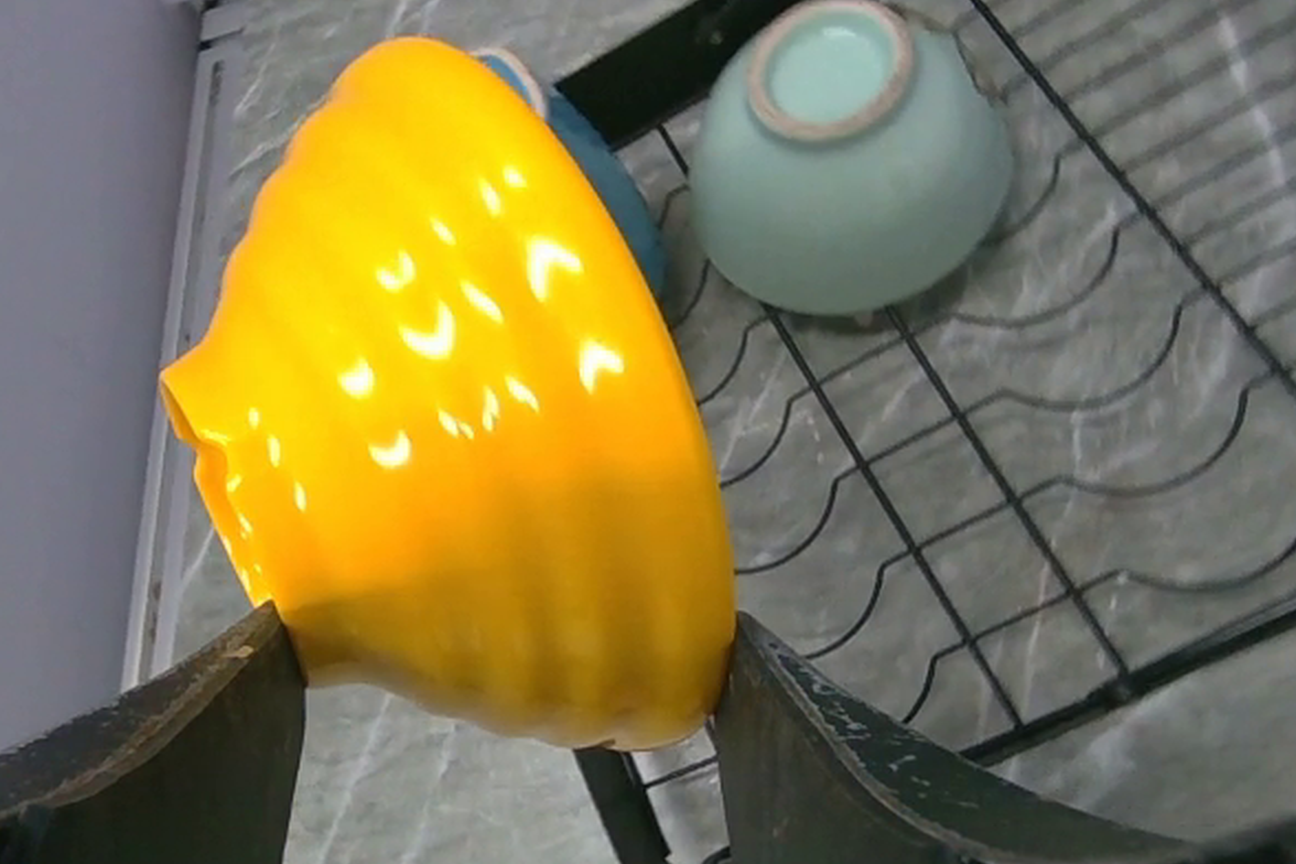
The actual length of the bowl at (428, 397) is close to 4 inches.
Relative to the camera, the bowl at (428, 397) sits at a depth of 5 inches.
